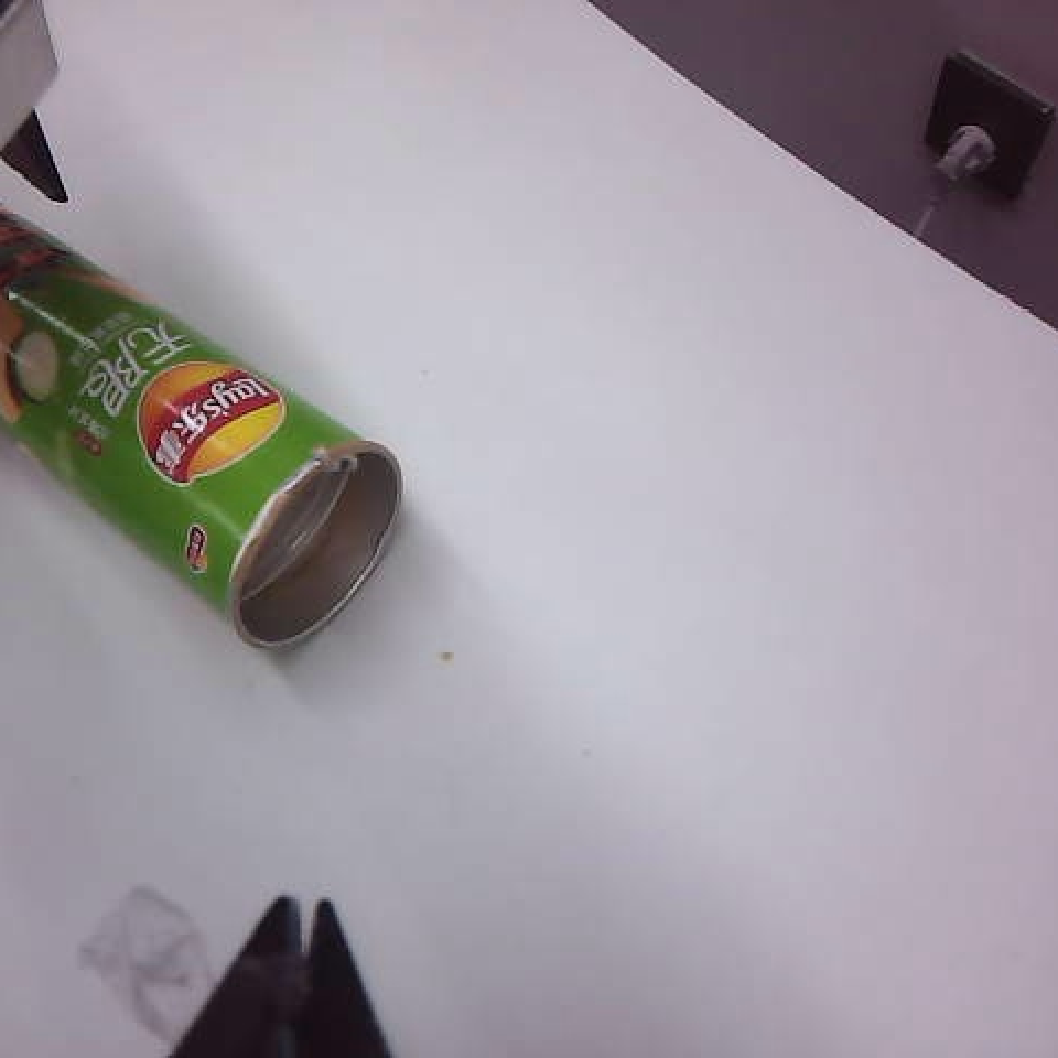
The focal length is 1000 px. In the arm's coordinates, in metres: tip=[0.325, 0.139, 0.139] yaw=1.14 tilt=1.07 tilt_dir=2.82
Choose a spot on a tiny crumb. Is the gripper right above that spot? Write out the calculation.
Tiny crumb: at (585, 754)
Spot straight below the gripper: (507, 1029)
Error right in the picture ≈ 0.025 m
Error up in the picture ≈ 0.072 m
Picture right, in the arm's axes = (cos(yaw), sin(yaw)) = (cos(1.14), sin(1.14)) = (0.418, 0.909)
Picture up, in the arm's axes = (-sin(yaw), cos(yaw)) = (-0.909, 0.418)
Move = error right × picture right + error up × picture up = 0.025 × (0.418, 0.909) + 0.072 × (-0.909, 0.418) = (-0.055, 0.053) m
New position = tip + move = (0.325, 0.139) + (-0.055, 0.053) = (0.270, 0.192) m
Distance to move = √((-0.055)² + 0.053²) = 0.076 m
Lined up (within 0.02 m)? 0.076 ≥ 0.02, so no
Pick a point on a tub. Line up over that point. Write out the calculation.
Tub: at (153, 422)
Spot straight below the gripper: (507, 1029)
Error right in the picture ≈ -0.090 m
Error up in the picture ≈ 0.150 m
Picture right, in the arm's axes = (cos(yaw), sin(yaw)) = (cos(1.14), sin(1.14)) = (0.418, 0.909)
Picture up, in the arm's axes = (-sin(yaw), cos(yaw)) = (-0.909, 0.418)
Move = error right × picture right + error up × picture up = -0.090 × (0.418, 0.909) + 0.150 × (-0.909, 0.418) = (-0.174, -0.019) m
New position = tip + move = (0.325, 0.139) + (-0.174, -0.019) = (0.151, 0.120) m
Distance to move = √((-0.174)² + (-0.019)²) = 0.175 m
Lined up before the move (within 0.02 m)? 0.175 ≥ 0.02, so no
